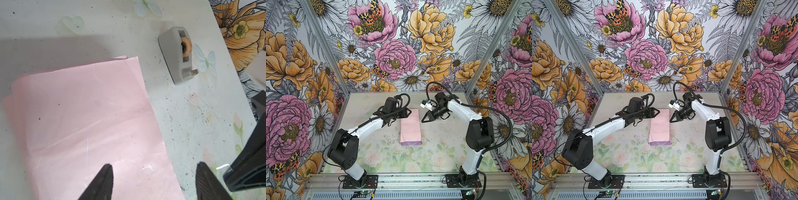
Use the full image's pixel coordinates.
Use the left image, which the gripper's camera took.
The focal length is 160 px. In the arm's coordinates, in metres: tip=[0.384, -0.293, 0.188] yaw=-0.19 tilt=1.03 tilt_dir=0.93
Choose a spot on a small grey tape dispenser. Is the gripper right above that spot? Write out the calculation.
Small grey tape dispenser: at (178, 55)
Spot straight below the gripper: (79, 165)
Error right in the image ≈ 0.159 m
Error up in the image ≈ 0.200 m
Image right, in the arm's axes = (cos(yaw), sin(yaw)) = (cos(-0.19), sin(-0.19)) = (0.982, -0.189)
Image up, in the arm's axes = (-sin(yaw), cos(yaw)) = (0.189, 0.982)
Move = error right × image right + error up × image up = 0.159 × (0.982, -0.189) + 0.200 × (0.189, 0.982) = (0.194, 0.166) m
Target = tip + move = (0.384, -0.293) + (0.194, 0.166) = (0.578, -0.127) m
Length of the move = √(0.194² + 0.166²) = 0.255 m
Lined up (within 0.02 m)? 0.255 ≥ 0.02, so no
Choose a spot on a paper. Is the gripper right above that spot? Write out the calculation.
Paper: at (90, 116)
Spot straight below the gripper: (79, 165)
Error right in the image ≈ -0.016 m, ignoring height (the point only appears right of the landing spot because of the viewpoint)
Error up in the image ≈ 0.047 m
Image right, in the arm's axes = (cos(yaw), sin(yaw)) = (cos(-0.19), sin(-0.19)) = (0.982, -0.189)
Image up, in the arm's axes = (-sin(yaw), cos(yaw)) = (0.189, 0.982)
Move = error right × image right + error up × image up = -0.016 × (0.982, -0.189) + 0.047 × (0.189, 0.982) = (-0.007, 0.049) m
Target = tip + move = (0.384, -0.293) + (-0.007, 0.049) = (0.377, -0.244) m
Length of the move = √((-0.007)² + 0.049²) = 0.049 m
Lined up (within 0.02 m)? 0.049 ≥ 0.02, so no
